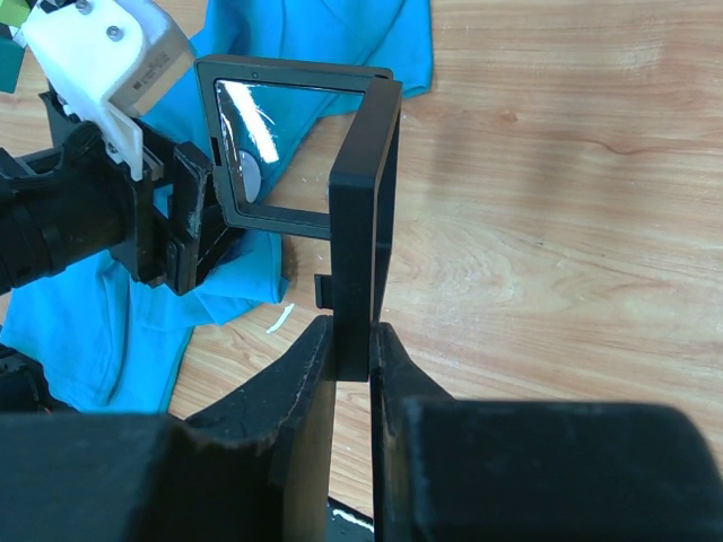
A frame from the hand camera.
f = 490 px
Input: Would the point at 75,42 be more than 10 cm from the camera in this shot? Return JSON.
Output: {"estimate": true}
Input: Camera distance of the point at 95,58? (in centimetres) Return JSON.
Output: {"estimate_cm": 19.6}
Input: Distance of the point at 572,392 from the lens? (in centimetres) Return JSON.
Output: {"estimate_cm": 25.2}
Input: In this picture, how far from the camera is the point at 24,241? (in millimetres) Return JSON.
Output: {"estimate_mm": 220}
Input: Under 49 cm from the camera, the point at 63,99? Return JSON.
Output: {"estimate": true}
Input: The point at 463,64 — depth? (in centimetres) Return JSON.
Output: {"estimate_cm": 27.4}
